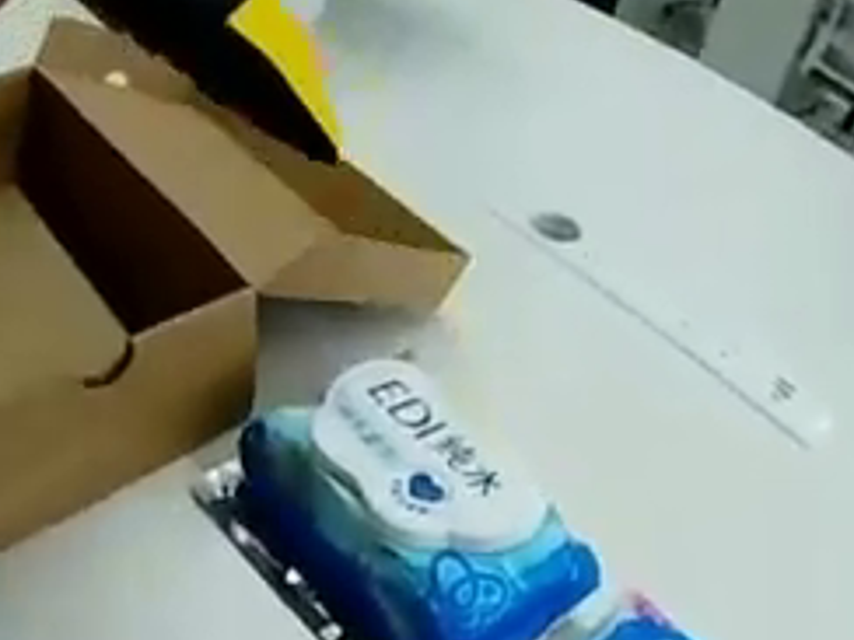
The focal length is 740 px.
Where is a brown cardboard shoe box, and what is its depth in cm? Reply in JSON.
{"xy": [96, 229], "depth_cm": 43.2}
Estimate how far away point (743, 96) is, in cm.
92.6
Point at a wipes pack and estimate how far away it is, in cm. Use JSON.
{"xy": [439, 554], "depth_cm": 27.0}
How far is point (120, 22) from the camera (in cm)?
17.6
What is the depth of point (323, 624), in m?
0.303
